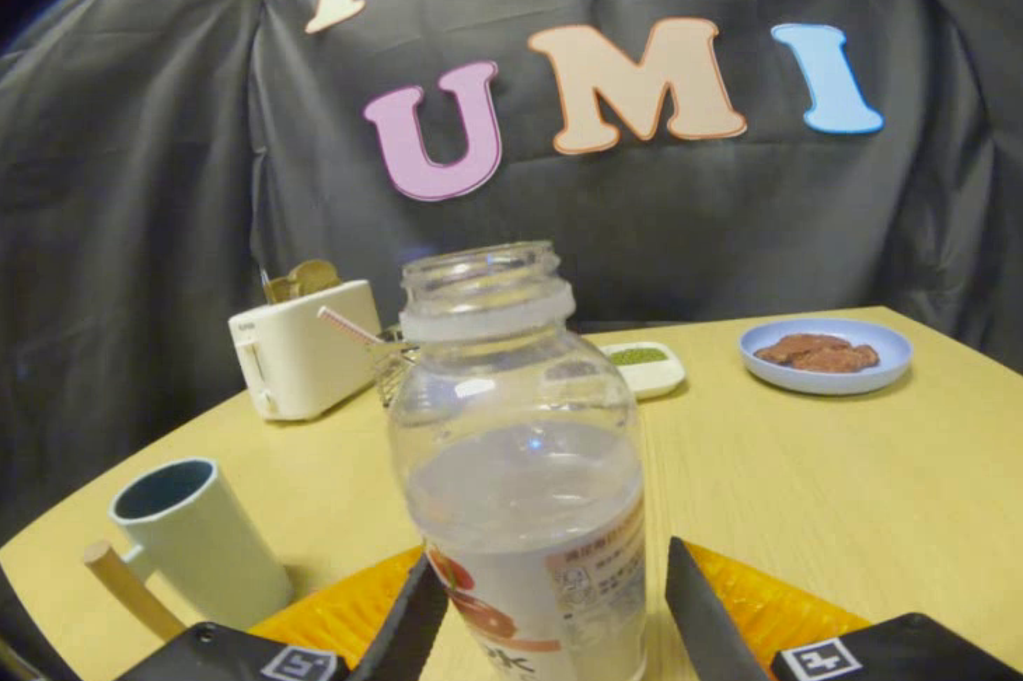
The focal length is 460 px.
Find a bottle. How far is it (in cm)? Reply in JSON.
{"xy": [515, 405], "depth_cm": 9.5}
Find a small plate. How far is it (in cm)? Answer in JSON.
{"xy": [831, 384], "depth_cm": 36.9}
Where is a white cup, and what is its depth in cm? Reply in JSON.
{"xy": [202, 531], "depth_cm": 15.6}
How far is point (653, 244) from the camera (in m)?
0.764
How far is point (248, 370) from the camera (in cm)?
49.2
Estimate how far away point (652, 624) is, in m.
0.187
